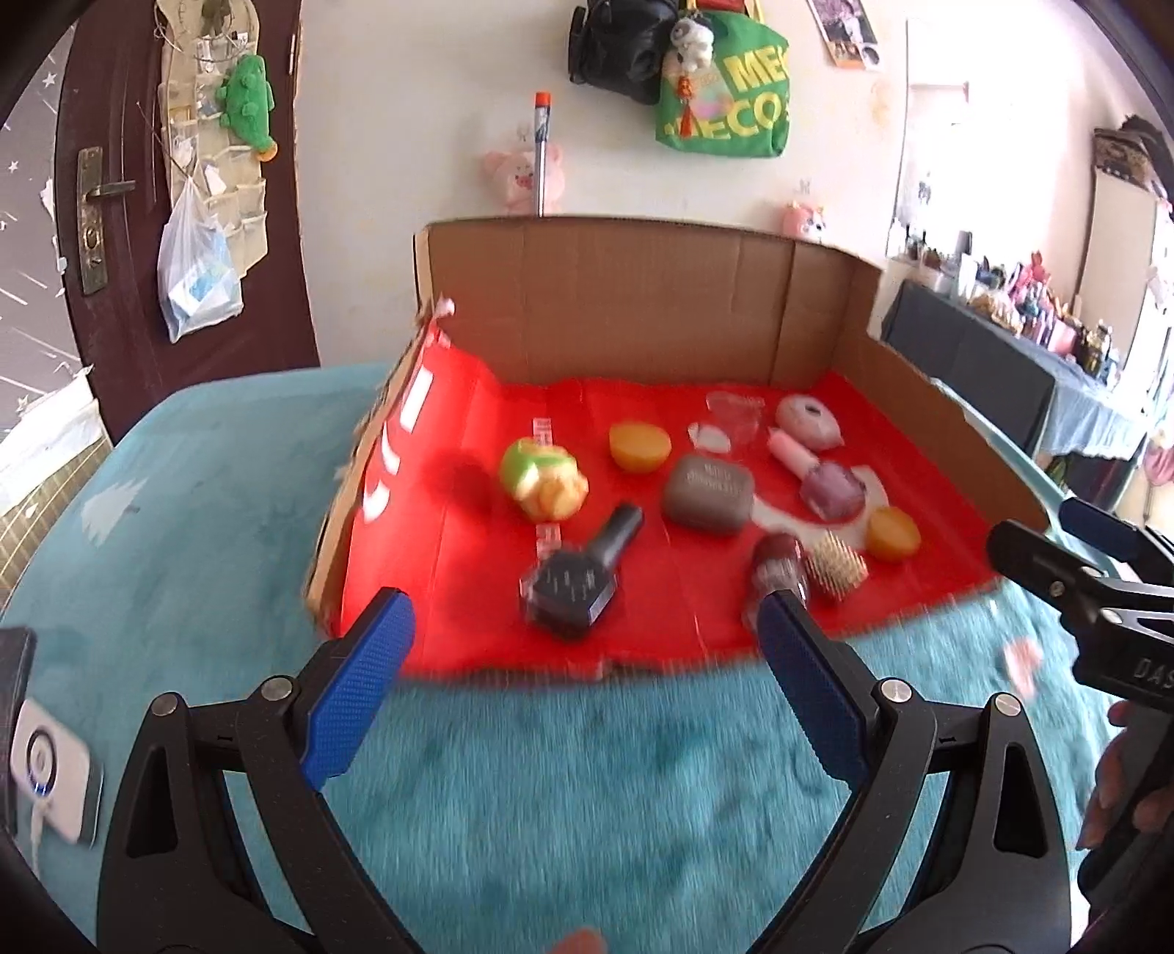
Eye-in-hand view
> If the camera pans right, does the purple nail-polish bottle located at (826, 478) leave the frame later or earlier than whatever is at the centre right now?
later
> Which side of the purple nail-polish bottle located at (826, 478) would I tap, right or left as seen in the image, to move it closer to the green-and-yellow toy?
right
